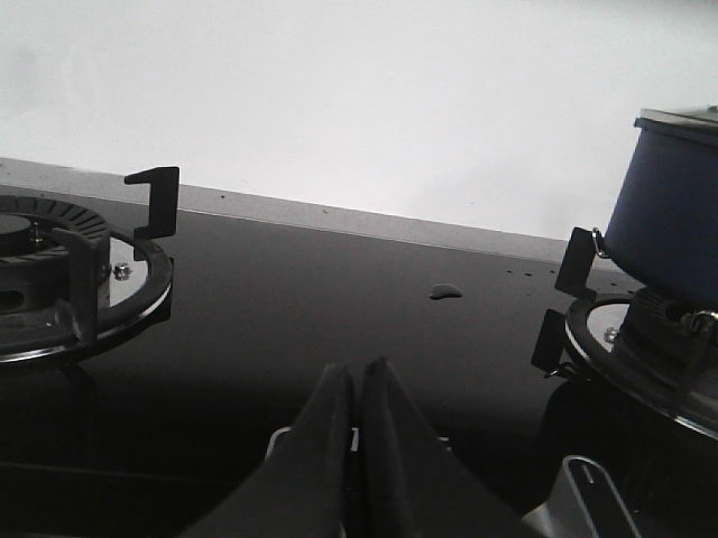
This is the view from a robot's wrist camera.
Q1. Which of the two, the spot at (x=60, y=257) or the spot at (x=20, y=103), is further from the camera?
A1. The spot at (x=20, y=103)

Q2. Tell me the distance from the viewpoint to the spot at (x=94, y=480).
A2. ~19.8 cm

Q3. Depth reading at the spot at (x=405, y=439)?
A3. ~8.3 cm

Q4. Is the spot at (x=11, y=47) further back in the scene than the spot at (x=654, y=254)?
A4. Yes

